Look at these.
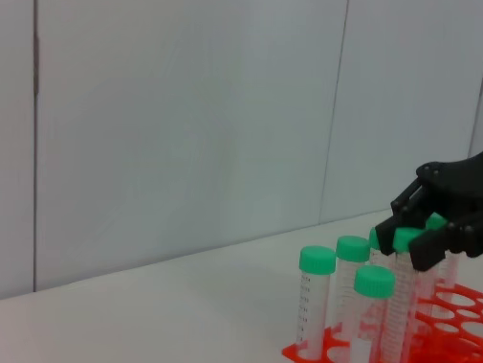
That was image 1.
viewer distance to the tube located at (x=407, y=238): 0.349 meters
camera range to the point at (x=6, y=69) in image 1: 0.457 meters
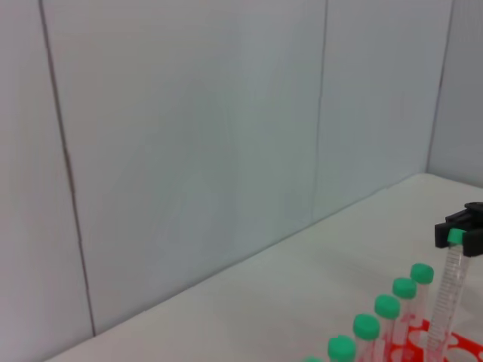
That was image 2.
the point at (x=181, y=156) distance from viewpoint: 0.535 meters
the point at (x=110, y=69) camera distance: 0.443 meters
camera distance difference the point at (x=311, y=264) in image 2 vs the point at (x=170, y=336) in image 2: 0.137 meters
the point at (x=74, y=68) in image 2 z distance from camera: 0.420 meters
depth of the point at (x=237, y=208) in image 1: 0.667 meters
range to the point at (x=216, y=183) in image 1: 0.635 meters
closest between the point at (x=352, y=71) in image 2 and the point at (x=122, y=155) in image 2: the point at (x=122, y=155) in image 2
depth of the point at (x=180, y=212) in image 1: 0.612 meters
